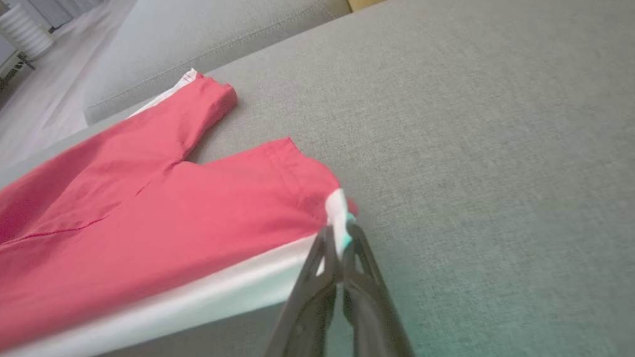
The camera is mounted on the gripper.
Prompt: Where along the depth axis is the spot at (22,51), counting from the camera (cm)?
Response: 270 centimetres.

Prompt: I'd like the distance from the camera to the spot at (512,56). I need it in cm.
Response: 24 centimetres.

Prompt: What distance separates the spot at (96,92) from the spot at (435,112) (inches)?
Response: 26 inches.

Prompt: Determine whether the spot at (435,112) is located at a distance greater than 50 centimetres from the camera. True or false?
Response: False.

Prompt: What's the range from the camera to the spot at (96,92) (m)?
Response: 0.63 metres.

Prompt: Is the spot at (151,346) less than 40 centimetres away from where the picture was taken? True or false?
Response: True.

